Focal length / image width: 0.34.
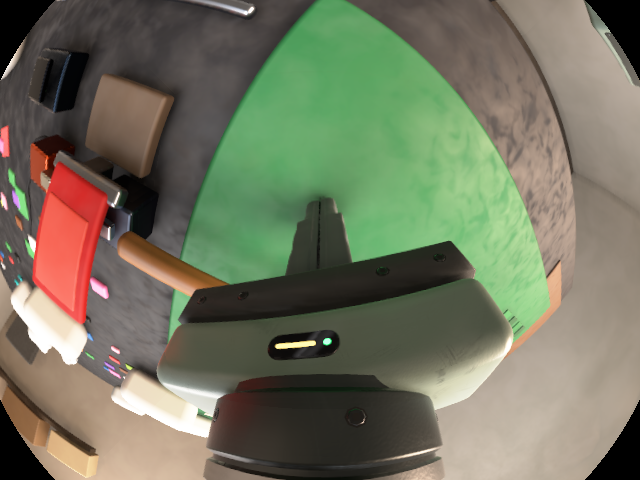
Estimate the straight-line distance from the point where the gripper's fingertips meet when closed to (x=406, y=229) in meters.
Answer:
0.086

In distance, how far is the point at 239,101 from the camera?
0.144m

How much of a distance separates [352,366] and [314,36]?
0.189 meters

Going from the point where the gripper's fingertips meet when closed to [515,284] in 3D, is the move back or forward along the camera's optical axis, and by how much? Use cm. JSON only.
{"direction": "forward", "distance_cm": 10.6}

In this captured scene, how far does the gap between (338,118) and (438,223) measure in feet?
0.473

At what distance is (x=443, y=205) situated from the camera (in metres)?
0.191

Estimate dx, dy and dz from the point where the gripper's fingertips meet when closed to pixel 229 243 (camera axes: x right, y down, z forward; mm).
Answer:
(-89, 27, 10)

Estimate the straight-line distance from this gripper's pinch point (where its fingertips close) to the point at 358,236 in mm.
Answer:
43

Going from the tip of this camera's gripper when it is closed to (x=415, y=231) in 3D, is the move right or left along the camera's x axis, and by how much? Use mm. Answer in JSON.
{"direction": "right", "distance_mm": 94}

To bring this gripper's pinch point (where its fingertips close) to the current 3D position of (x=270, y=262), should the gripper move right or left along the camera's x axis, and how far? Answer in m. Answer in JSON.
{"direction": "left", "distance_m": 0.052}

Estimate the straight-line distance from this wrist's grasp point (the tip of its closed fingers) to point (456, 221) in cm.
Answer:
14.7

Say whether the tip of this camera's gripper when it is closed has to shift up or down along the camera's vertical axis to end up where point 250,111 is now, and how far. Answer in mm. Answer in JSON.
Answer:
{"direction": "up", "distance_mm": 72}

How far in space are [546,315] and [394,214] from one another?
38.31 inches

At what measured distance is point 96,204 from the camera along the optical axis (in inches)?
4.07

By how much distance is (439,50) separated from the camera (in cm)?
12.2

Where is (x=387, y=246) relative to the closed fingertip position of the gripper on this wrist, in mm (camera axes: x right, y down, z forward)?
(66, 30, 27)

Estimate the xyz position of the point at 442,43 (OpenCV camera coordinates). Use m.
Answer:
(0.115, -0.184, 0.118)

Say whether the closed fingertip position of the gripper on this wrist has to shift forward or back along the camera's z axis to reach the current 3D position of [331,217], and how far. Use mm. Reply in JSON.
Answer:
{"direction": "back", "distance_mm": 45}

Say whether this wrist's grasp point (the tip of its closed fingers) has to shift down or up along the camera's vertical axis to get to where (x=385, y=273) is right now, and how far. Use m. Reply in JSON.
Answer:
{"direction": "down", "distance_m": 0.035}

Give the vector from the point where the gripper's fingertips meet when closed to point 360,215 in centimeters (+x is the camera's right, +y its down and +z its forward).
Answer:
(3.4, 0.2, 0.6)
